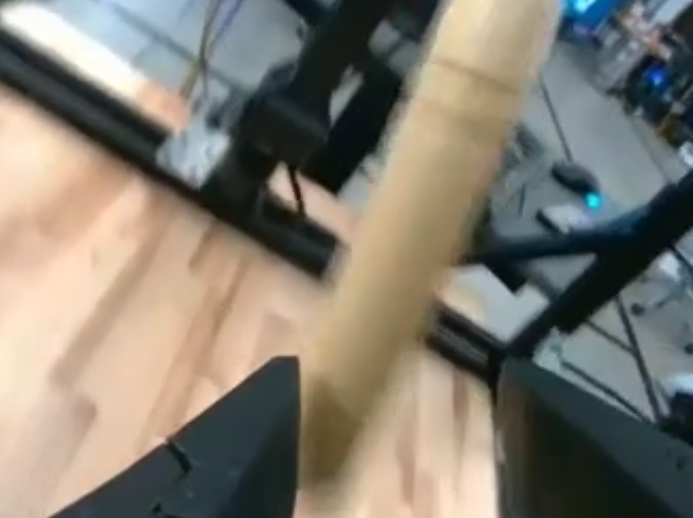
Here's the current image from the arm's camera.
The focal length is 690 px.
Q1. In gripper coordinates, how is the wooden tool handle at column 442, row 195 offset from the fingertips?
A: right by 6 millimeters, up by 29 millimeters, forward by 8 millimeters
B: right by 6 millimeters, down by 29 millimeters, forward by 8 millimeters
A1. A: right by 6 millimeters, up by 29 millimeters, forward by 8 millimeters

